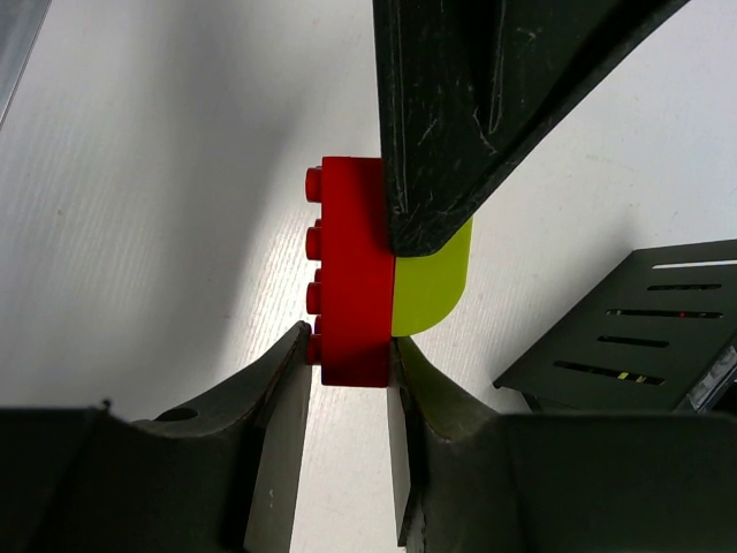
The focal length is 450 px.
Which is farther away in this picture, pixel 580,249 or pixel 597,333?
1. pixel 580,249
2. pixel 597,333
1.
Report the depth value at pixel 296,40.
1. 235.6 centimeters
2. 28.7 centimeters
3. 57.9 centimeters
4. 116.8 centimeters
2.
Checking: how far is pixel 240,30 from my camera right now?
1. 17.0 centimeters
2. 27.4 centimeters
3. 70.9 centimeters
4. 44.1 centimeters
2.
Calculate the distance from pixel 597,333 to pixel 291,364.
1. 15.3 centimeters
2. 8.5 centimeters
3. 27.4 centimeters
3.
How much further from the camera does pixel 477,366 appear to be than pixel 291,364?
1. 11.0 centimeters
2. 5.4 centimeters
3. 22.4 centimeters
3.
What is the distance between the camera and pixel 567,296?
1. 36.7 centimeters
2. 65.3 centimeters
1.
